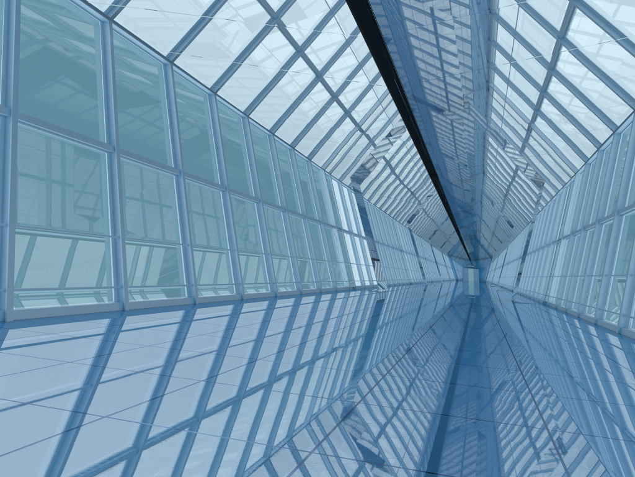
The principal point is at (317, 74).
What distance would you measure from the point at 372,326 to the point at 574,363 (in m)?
2.82

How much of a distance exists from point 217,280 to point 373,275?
1476cm

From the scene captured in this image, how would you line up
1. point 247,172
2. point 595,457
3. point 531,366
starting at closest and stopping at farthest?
point 595,457 < point 531,366 < point 247,172

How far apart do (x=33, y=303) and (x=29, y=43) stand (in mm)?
23009

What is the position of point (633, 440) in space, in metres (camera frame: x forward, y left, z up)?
(2.66, -1.60, -1.85)

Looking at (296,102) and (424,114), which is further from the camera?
(296,102)

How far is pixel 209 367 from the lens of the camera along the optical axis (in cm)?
375

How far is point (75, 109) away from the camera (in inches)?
1798

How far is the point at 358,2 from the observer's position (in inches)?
246

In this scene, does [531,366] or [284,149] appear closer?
[531,366]

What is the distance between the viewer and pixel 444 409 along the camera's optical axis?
302 cm

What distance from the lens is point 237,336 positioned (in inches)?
212

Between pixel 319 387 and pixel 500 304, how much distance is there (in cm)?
1516

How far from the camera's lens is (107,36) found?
351 inches

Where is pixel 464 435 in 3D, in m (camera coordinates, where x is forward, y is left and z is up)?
(2.55, -0.72, -1.75)

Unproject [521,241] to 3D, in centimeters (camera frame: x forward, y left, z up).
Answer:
(3627, -1412, -1154)

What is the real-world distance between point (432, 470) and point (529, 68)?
7306mm

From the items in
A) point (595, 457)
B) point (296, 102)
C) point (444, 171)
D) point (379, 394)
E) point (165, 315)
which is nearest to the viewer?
point (595, 457)

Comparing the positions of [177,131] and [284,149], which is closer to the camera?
[177,131]

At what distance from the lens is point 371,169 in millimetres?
18113

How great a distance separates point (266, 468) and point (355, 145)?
12571 mm

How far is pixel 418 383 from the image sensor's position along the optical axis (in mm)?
3688

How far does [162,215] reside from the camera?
36709 millimetres
